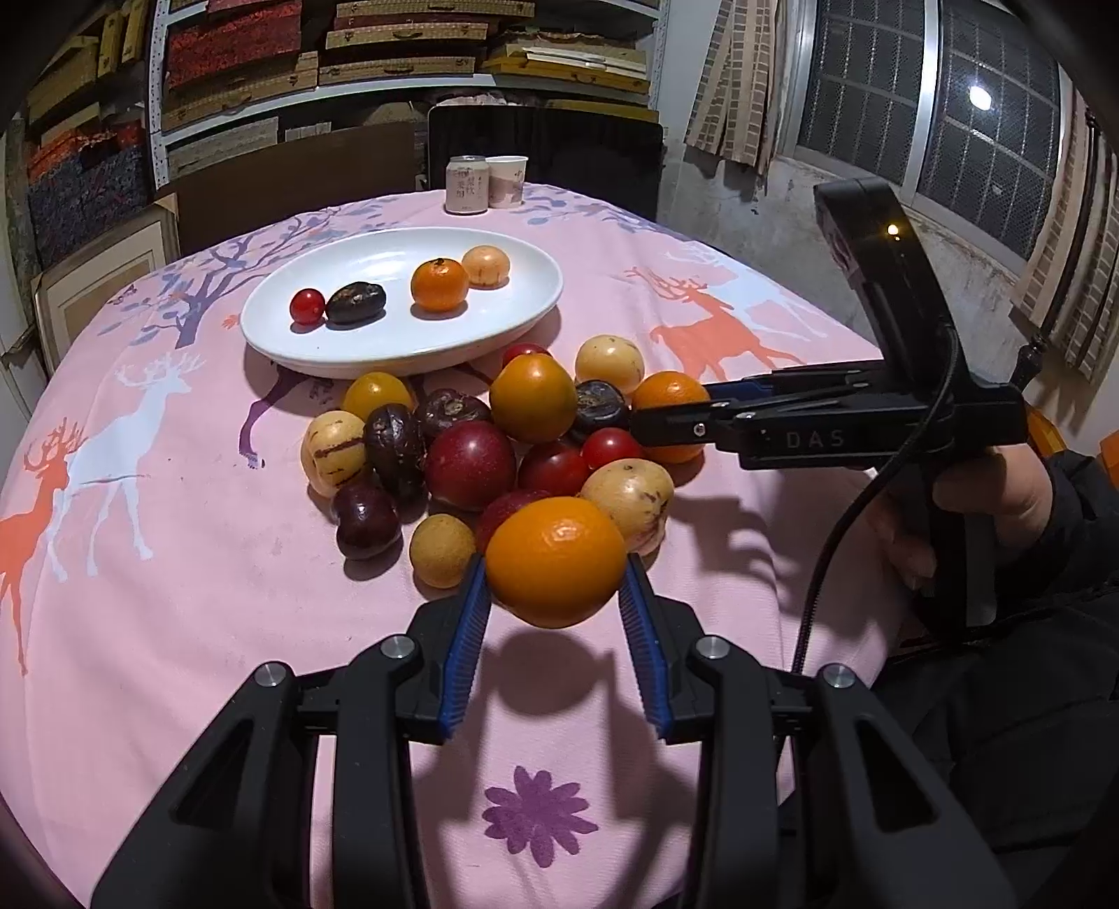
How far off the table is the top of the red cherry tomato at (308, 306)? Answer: 4.7 cm.
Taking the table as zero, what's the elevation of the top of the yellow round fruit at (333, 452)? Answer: 4.0 cm.
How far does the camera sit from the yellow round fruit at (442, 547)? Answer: 15.3 cm.
